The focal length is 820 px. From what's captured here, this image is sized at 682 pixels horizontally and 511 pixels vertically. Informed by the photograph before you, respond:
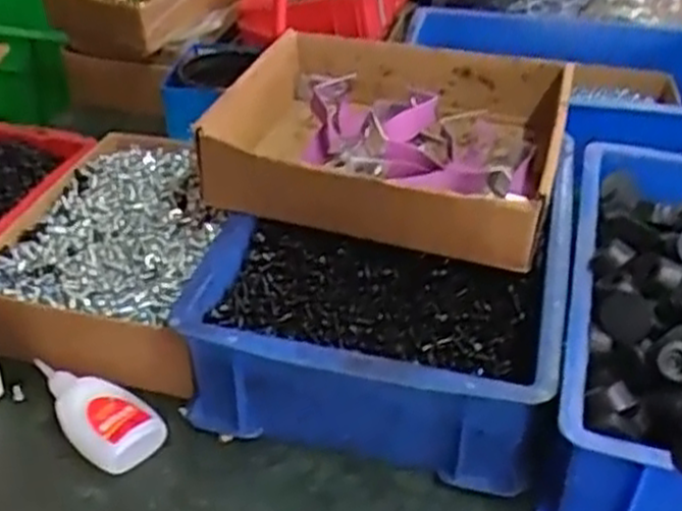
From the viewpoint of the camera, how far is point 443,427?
0.43 metres

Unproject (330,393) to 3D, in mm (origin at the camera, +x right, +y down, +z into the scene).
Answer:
(-5, 73, 431)

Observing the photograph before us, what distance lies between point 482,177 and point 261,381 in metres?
0.20

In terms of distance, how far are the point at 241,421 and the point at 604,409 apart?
0.647 ft

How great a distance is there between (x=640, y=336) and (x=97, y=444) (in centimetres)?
29.6

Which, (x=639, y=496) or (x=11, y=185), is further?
(x=11, y=185)

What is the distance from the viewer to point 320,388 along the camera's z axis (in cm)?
42.9

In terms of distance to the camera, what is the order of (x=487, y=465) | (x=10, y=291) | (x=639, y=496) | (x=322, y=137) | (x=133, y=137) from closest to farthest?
(x=639, y=496)
(x=487, y=465)
(x=10, y=291)
(x=322, y=137)
(x=133, y=137)

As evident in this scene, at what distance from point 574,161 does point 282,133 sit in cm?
21.4

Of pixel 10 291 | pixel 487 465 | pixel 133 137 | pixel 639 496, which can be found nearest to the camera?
pixel 639 496

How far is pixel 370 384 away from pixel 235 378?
0.07 m

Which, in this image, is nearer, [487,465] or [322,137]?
[487,465]

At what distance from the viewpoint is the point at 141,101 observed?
83.5 centimetres

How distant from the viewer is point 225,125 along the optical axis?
54.9cm

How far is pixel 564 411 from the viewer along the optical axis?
15.14 inches

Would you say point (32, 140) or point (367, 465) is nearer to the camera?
point (367, 465)

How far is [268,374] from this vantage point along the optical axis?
43.2 centimetres

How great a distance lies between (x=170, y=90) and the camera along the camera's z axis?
0.64 metres

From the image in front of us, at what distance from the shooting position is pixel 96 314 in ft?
1.58

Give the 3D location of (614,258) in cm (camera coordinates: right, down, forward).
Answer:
(15.3, 0.1, 46.5)

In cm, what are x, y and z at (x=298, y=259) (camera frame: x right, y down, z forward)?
(-2.8, 0.2, 52.6)

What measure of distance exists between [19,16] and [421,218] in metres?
0.60

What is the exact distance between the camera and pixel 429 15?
82.1 cm
